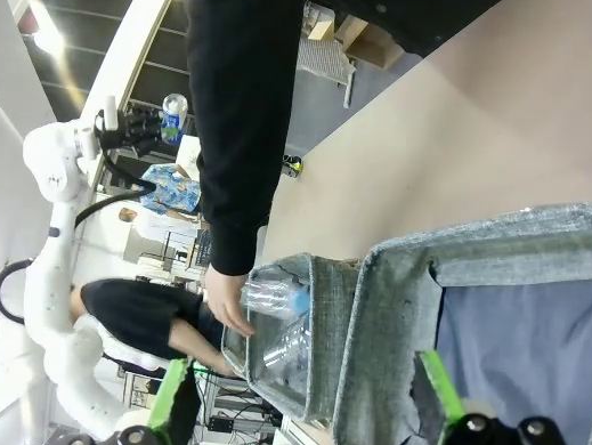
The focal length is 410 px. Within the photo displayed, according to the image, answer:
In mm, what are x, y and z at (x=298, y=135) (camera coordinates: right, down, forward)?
(25, -977, 4537)

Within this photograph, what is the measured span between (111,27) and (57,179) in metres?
6.011

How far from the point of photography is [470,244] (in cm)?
34.2

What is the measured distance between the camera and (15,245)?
3.204 meters

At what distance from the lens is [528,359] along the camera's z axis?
28.6cm

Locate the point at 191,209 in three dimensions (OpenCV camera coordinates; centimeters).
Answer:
(-120.0, -15.7, 460.7)

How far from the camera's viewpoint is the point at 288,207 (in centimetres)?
107.4

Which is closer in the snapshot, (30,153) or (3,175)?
(30,153)

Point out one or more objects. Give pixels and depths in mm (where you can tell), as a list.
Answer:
- basket (388, 318): 433 mm
- blue can (172, 111)

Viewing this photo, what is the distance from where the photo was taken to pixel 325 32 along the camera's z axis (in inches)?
122.09

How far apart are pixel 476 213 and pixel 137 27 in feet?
22.346

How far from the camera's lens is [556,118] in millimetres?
315

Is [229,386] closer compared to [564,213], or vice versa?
[564,213]

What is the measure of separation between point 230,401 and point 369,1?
2.545 meters

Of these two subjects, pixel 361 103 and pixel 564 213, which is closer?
pixel 564 213

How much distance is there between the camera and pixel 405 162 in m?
0.560

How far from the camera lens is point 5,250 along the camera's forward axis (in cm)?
298.1

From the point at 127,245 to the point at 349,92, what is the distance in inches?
155.15
